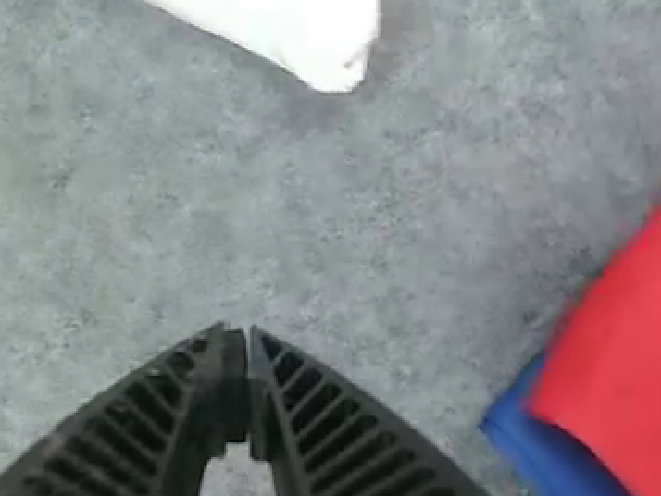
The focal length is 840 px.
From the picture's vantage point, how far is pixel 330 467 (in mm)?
101

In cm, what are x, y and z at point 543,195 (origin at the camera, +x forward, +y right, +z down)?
(26.9, 6.7, -1.7)

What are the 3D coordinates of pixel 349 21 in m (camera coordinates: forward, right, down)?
(0.240, 0.005, -0.065)

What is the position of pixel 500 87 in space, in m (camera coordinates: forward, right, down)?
(0.259, 0.052, -0.049)

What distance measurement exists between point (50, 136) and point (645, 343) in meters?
0.175

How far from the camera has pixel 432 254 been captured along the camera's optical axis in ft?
0.881

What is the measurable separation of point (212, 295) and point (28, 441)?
0.075 meters

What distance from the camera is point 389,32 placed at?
0.250 meters

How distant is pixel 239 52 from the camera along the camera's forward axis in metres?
0.245

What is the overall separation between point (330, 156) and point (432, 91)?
3.7cm

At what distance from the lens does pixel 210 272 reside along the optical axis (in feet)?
0.853

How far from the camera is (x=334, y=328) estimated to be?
10.63 inches

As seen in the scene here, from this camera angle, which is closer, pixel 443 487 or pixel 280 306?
pixel 443 487

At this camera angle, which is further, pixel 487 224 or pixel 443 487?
pixel 487 224

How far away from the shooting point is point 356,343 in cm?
27.2

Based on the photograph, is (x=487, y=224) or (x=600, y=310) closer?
(x=600, y=310)

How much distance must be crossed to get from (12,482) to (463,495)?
51mm

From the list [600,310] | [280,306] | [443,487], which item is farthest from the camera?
[280,306]

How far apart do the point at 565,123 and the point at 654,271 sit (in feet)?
0.189

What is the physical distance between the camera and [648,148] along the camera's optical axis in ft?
0.888

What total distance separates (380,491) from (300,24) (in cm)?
17.2

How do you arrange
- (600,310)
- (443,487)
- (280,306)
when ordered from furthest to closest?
(280,306)
(600,310)
(443,487)

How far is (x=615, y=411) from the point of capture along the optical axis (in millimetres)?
220
